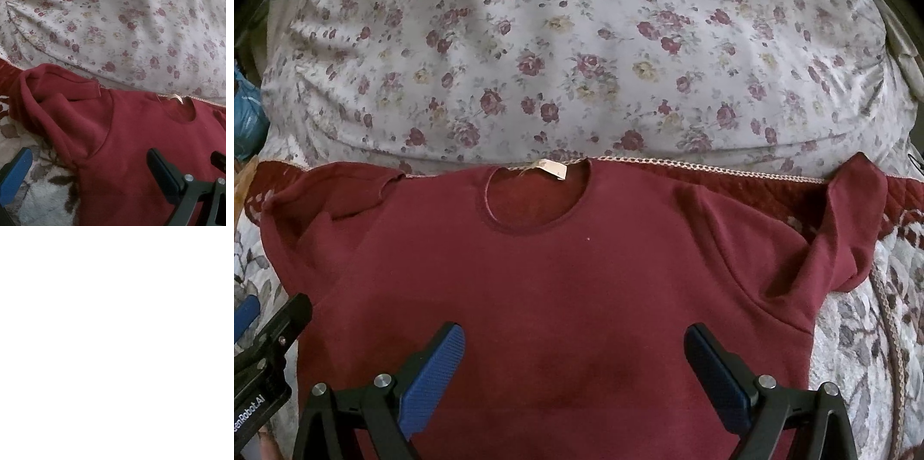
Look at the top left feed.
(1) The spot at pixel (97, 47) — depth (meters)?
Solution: 0.297
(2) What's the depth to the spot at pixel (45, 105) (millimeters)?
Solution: 191
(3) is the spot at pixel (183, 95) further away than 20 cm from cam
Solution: yes
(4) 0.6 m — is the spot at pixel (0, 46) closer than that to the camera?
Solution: yes
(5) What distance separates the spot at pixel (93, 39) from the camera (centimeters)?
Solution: 29.1
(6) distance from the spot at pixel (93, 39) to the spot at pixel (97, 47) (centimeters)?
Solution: 2.4
